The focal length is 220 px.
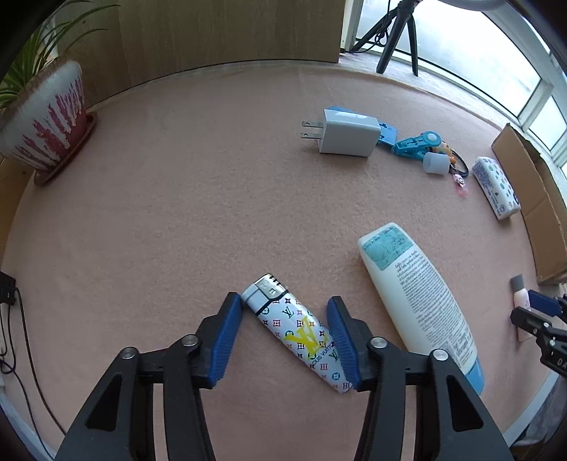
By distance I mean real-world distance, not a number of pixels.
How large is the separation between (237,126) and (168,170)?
0.074 meters

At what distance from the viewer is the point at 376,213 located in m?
0.143

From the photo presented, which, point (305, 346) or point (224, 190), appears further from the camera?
point (224, 190)

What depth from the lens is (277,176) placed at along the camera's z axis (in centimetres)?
15.3

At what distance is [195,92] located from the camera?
20.9 centimetres

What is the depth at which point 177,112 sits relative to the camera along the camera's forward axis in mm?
191

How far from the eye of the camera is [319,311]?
0.117m

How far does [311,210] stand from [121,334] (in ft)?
0.502

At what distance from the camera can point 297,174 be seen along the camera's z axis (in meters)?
0.154

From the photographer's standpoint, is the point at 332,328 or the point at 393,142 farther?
the point at 393,142

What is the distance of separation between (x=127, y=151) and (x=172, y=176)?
8.4 cm

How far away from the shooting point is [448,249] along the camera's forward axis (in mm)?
134

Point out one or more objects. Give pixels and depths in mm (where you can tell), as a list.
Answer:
- blue cap [476, 377]
- white patterned lighter [298, 328]: 102 mm
- potted plant [46, 121]

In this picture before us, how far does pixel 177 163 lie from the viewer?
0.519ft

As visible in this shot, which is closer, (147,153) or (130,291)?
(130,291)

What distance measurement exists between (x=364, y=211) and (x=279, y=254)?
6.7cm

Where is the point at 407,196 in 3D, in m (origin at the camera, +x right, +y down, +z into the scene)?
(0.101, -0.038, 0.151)

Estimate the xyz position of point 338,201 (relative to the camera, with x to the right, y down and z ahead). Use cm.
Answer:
(3.9, -2.9, 14.6)
